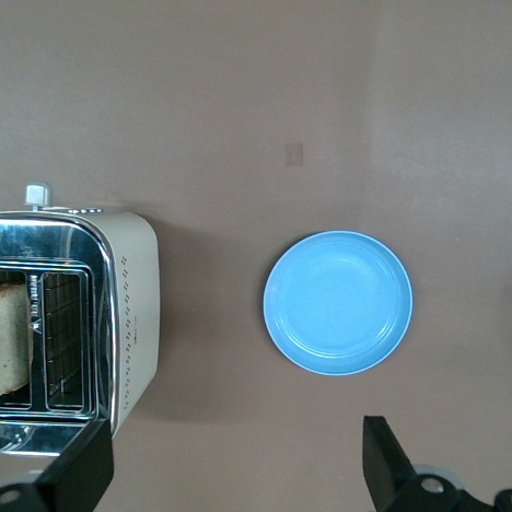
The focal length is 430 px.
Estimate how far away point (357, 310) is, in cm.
58.4
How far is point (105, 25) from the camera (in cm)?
53.4
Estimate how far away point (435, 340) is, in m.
0.597
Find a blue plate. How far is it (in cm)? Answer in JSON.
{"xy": [337, 294], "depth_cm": 58.1}
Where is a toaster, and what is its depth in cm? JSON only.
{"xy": [84, 263], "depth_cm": 39.5}
